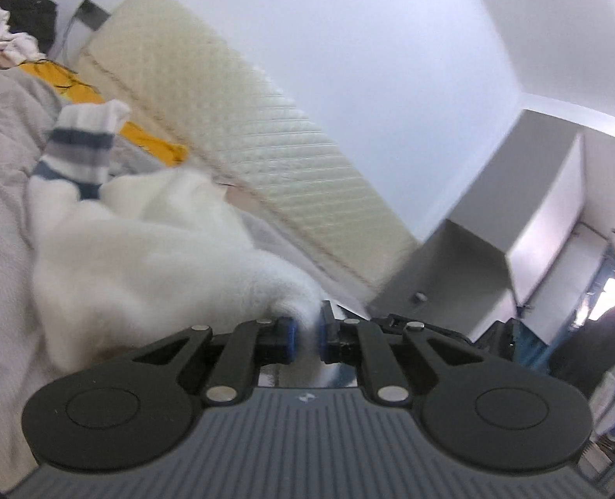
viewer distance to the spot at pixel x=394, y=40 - 1.1 m.
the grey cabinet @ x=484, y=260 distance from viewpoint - 1.6 m.
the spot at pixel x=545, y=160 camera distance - 1.3 m.
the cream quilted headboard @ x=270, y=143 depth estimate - 1.1 m.
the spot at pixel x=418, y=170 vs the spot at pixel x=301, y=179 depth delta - 0.3 m.
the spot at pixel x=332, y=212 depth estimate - 1.3 m.
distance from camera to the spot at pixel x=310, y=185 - 1.2 m.
